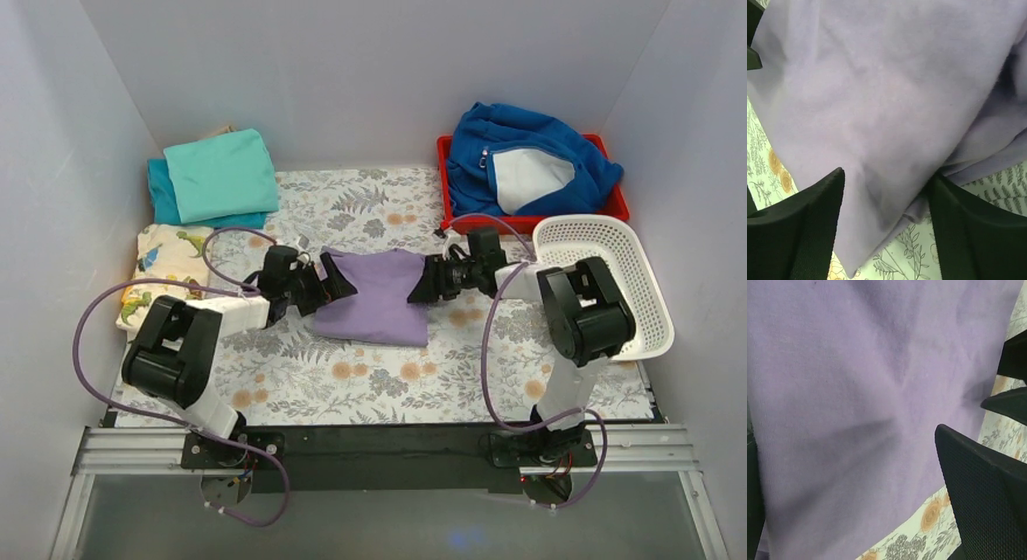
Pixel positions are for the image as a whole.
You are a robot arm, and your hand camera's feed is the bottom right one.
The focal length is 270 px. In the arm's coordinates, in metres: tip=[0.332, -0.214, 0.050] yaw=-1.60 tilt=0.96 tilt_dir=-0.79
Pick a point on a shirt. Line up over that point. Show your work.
Shirt: pixel (852, 353)
Spot straight below the gripper: (852, 427)
Offset right in the image ≈ 0.000 m
Offset up in the image ≈ 0.041 m
Image right, in the arm's axes = (cos(yaw), sin(yaw)) = (cos(-1.60), sin(-1.60)) = (-0.029, -1.000)
Image up, in the arm's axes = (-sin(yaw), cos(yaw)) = (1.000, -0.029)
Move = offset right × image right + offset up × image up = 0.000 × (-0.029, -1.000) + 0.041 × (1.000, -0.029) = (0.041, -0.001) m
Goal = tip + move = (0.332, -0.214) + (0.041, -0.001) = (0.373, -0.215) m
Length of the move = √(0.041² + (-0.001)²) = 0.041 m
Lined up before moving (within 0.02 m)? 0.041 ≥ 0.02, so no
